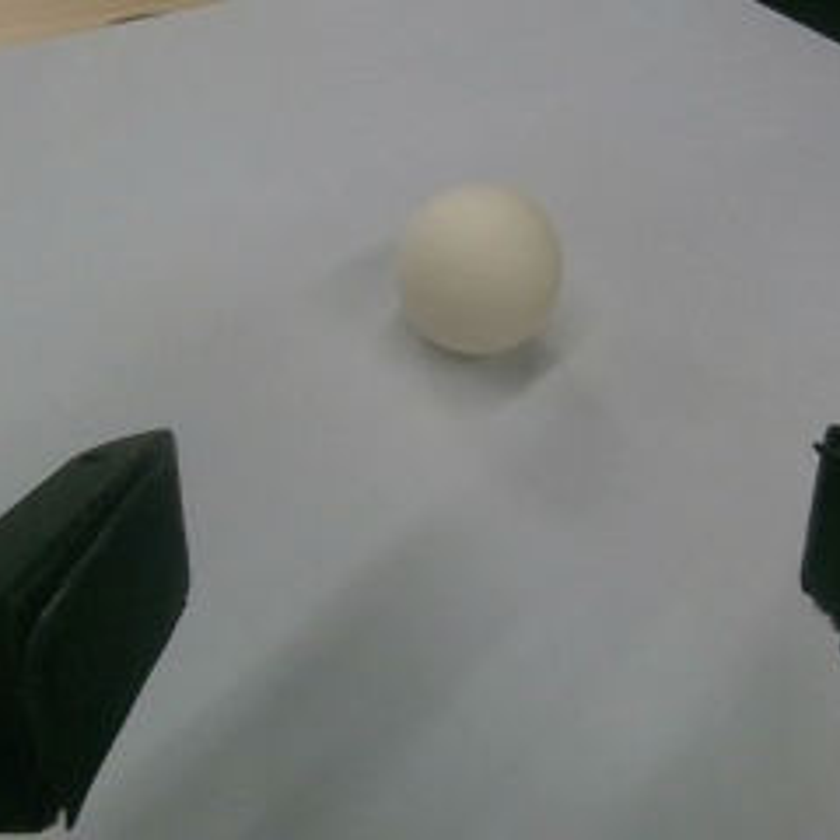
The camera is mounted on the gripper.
What gripper opening do I need for the ball located at x=481, y=267?
(a) 5.9 cm
(b) 3.7 cm
=> (b)
Can you tell how far the ball located at x=481, y=267 is from the camera?
(a) 36.5 cm
(b) 16.5 cm
(c) 11.1 cm
(d) 24.5 cm
=> (b)
